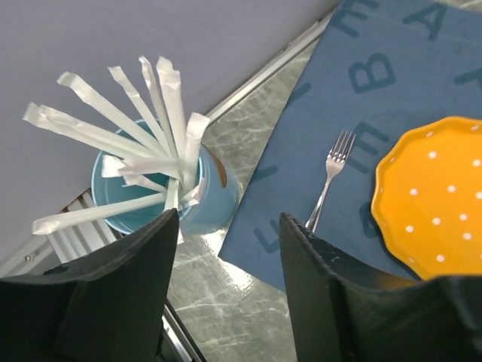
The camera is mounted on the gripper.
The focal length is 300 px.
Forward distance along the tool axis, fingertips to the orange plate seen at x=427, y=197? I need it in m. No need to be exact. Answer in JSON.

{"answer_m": 0.13}

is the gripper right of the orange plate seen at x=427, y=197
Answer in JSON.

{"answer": false}

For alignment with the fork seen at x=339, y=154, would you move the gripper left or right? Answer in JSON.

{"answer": "right"}

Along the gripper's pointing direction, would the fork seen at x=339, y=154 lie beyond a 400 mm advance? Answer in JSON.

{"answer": false}

